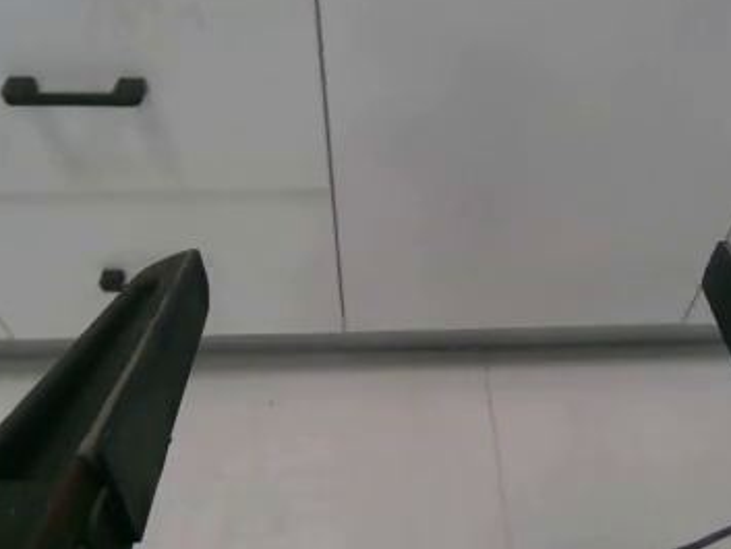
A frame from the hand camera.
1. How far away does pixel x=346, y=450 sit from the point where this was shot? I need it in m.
0.759 metres
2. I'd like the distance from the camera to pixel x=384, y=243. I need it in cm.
64.2 centimetres
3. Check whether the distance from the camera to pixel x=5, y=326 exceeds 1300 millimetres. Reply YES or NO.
NO
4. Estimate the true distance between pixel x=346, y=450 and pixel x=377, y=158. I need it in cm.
35.3 centimetres
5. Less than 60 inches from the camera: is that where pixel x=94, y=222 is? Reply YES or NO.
YES
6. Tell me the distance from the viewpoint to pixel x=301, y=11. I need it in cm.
47.8 centimetres
